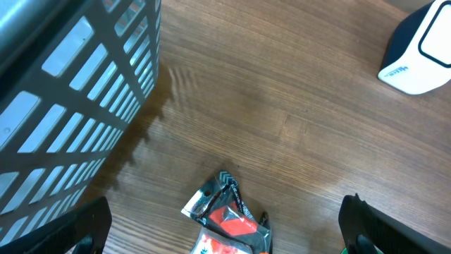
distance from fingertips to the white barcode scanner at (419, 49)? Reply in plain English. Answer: I estimate 0.414 metres.
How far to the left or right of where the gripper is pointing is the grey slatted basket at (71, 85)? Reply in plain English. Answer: Something like 0.074 metres left.
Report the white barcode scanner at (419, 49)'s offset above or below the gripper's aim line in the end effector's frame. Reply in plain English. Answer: Move 0.027 metres up.
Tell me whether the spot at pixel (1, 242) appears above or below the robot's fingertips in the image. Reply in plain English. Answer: The spot at pixel (1, 242) appears below the robot's fingertips in the image.
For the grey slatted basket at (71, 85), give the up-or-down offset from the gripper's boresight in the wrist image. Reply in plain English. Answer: About 0.043 metres up.
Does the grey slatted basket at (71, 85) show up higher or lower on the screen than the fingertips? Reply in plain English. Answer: In the image, the grey slatted basket at (71, 85) appears higher than the fingertips.
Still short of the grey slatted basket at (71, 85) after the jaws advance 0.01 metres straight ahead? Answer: yes
